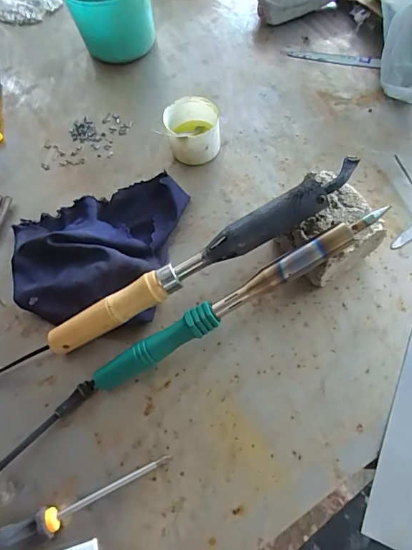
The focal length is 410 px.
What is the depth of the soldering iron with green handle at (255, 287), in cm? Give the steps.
Opposite edges: (93, 386), (386, 207)
Real span ≈ 31.1 cm
Span in pixels = sqrt((386 - 93)^2 + (386 - 207)^2) = 343 px
Distance = focal length * real span / span in pixels = 410 * 31.1 / 343 = 37.2 cm
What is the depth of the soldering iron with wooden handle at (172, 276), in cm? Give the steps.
Opposite edges: (51, 351), (355, 168)
Real span ≈ 33.4 cm
Span in pixels = sqrt((355 - 51)^2 + (351 - 168)^2) = 355 px
Distance = focal length * real span / span in pixels = 410 * 33.4 / 355 = 38.6 cm
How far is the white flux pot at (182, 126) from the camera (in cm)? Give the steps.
Opposite edges: (187, 96), (187, 165)
Real span ≈ 8.5 cm
Span in pixels = 165 - 96 = 69 px
Distance = focal length * real span / span in pixels = 410 * 8.5 / 69 = 50.5 cm
